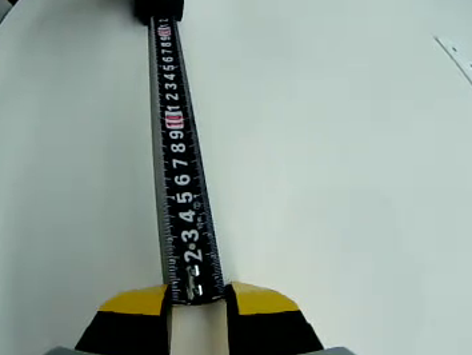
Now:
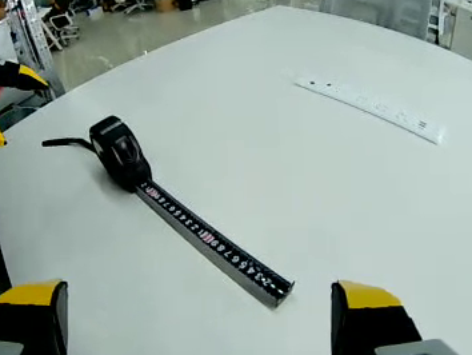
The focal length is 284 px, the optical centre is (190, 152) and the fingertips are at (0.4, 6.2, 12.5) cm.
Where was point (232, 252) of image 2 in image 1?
[187, 166]
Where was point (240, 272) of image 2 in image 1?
[167, 208]
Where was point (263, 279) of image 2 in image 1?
[191, 246]
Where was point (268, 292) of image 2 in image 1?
[180, 276]
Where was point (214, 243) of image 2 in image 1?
[175, 134]
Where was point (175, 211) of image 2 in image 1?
[168, 64]
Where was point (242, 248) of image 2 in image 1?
[203, 170]
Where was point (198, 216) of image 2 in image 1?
[188, 89]
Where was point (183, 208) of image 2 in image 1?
[180, 67]
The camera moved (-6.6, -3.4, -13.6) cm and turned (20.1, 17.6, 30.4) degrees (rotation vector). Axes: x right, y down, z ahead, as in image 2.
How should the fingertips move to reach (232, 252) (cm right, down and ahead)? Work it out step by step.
Match in image 1: (187, 166)
Lens distortion: small
With the camera's turn undone = (187, 166) rotated by (-20.1, -17.6, -30.4) degrees = (133, 296)
Shift in x = 133 − 232 = -99 px
Pixels from centre = 133 − 190 = -57 px
Depth = (focal length × move right − pixels from centre × move ahead) / shift = (284 × (-6.6) − (-57) × (-13.6)) / (-99) = (-1874.4 − 775.2) / (-99) = -2649.6 / (-99) = 26.8 cm
Right of the camera ≈ 4.1 cm
Down from the camera ≈ 10.0 cm
From the fingertips = (right, down, depth) − fingertips = (4.1, 10.0, 26.8) − (0.4, 6.2, 12.5) = (3.7, 3.8, 14.3) cm
Between the fingers? no
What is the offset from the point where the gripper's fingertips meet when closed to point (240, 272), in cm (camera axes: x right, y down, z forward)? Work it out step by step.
Match in image 1: (167, 208)
Lens distortion: large, but it mostly cancels out here
With the camera's turn undone = (167, 208) rotated by (-20.1, -17.6, -30.4) degrees = (137, 359)
Shift in x = 137 − 240 = -103 px
Pixels from centre = 137 − 190 = -53 px
Depth = (focal length × move right − pixels from centre × move ahead) / shift = (284 × (-6.6) − (-53) × (-13.6)) / (-103) = (-1874.4 − 720.8) / (-103) = -2595.2 / (-103) = 25.2 cm
Right of the camera ≈ 4.8 cm
Down from the camera ≈ 11.5 cm
From the fingertips = (right, down, depth) − fingertips = (4.8, 11.5, 25.2) − (0.4, 6.2, 12.5) = (4.4, 5.3, 12.7) cm
Between the fingers? no
